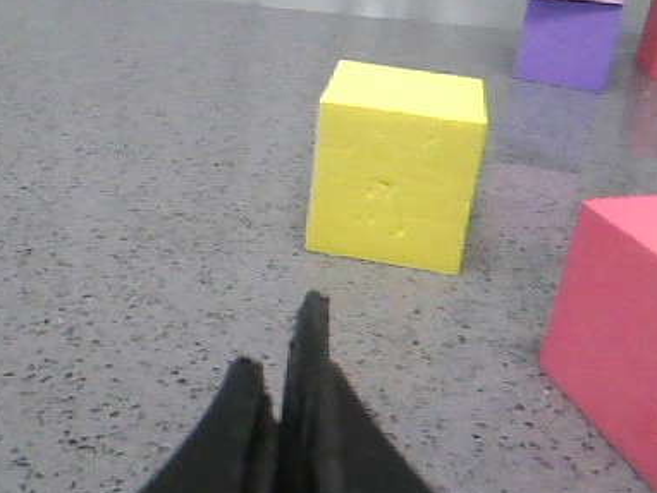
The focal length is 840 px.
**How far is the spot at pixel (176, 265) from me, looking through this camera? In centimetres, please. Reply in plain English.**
The spot at pixel (176, 265) is at a depth of 30.9 cm.

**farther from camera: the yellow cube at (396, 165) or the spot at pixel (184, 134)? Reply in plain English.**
Of the yellow cube at (396, 165) and the spot at pixel (184, 134), the camera is farther from the spot at pixel (184, 134).

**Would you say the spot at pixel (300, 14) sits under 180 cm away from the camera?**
Yes.

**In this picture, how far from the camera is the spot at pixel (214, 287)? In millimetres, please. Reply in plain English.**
The spot at pixel (214, 287) has a depth from the camera of 298 mm.

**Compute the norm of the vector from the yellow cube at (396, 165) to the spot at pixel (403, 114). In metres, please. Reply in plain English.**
In the real scene, the yellow cube at (396, 165) and the spot at pixel (403, 114) are separated by 0.020 m, point to point.

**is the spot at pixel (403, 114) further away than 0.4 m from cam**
No.

